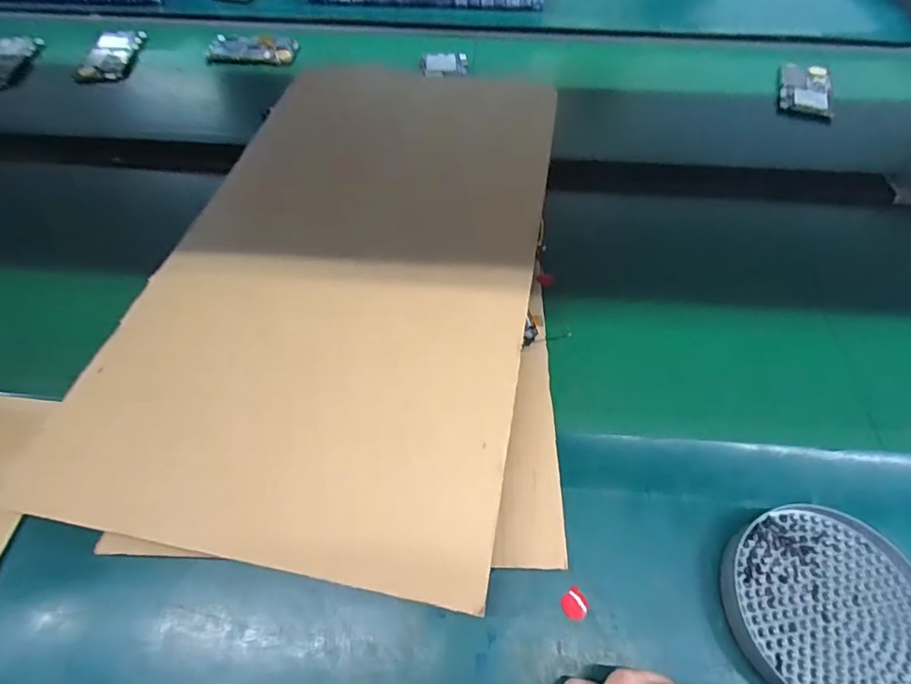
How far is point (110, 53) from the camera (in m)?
0.653
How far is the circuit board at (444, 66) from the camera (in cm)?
67.6
